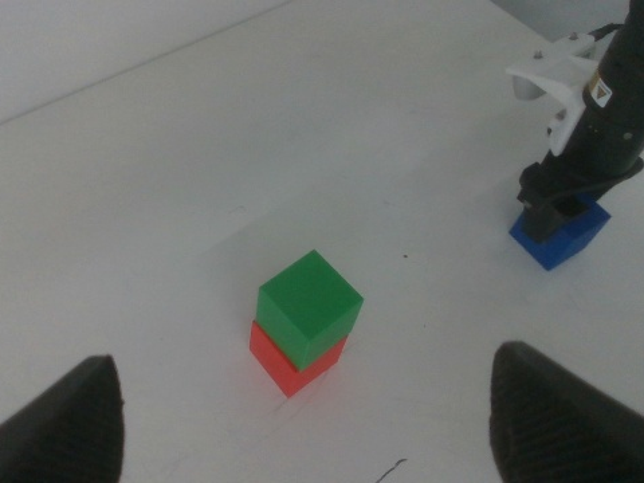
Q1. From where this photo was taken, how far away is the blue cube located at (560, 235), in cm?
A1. 53.2 cm

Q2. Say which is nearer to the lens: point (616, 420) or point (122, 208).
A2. Point (616, 420)

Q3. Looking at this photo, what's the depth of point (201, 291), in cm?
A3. 52.6 cm

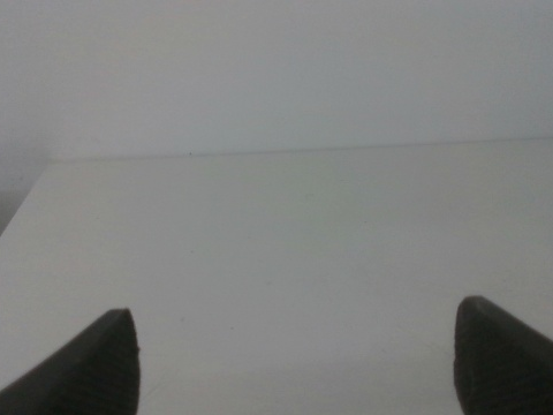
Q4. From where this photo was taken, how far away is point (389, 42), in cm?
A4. 60.7 cm

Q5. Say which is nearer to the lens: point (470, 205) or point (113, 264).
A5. Point (113, 264)

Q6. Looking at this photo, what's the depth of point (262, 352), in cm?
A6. 35.9 cm

